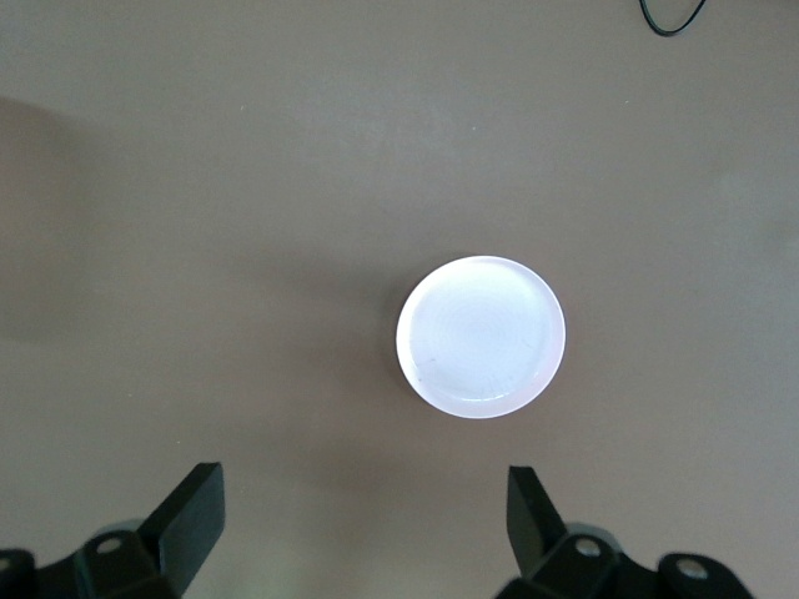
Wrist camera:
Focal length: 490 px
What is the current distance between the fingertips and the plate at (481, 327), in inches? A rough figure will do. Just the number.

15

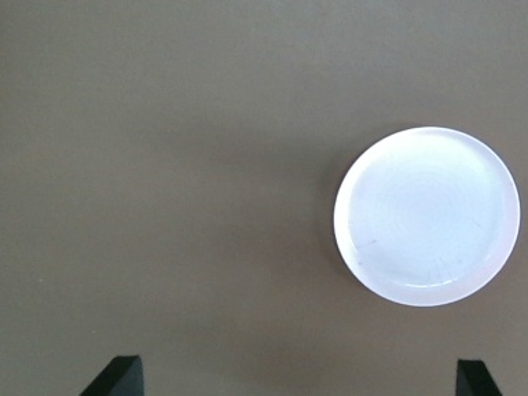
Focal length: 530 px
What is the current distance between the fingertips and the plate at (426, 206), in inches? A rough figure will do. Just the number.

15

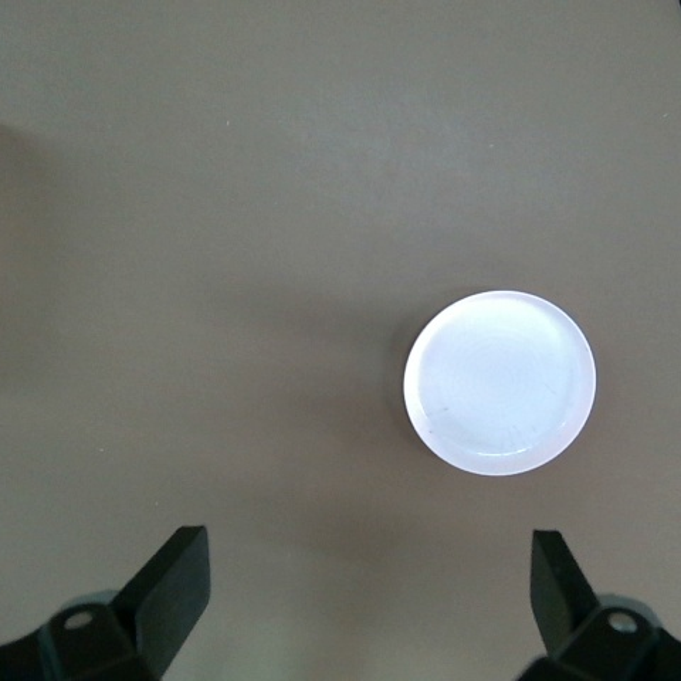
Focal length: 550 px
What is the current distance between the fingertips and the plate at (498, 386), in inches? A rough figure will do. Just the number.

15

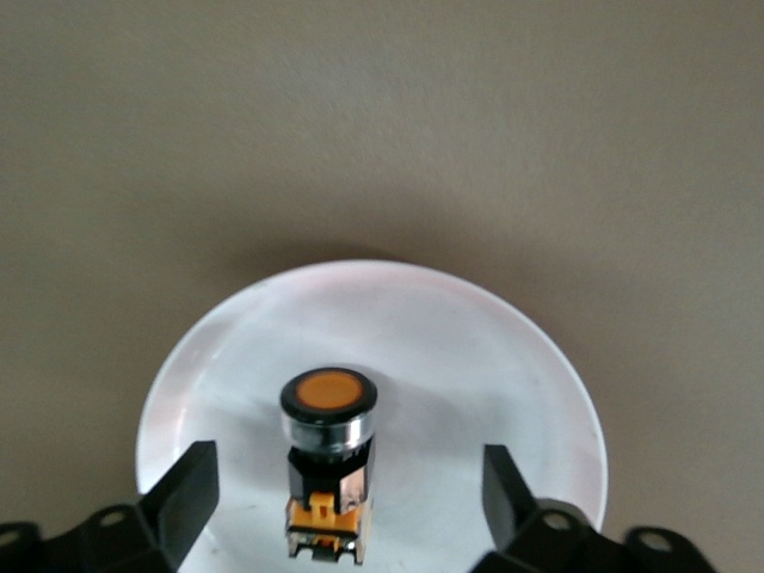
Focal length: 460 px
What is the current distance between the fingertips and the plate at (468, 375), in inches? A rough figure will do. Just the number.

2

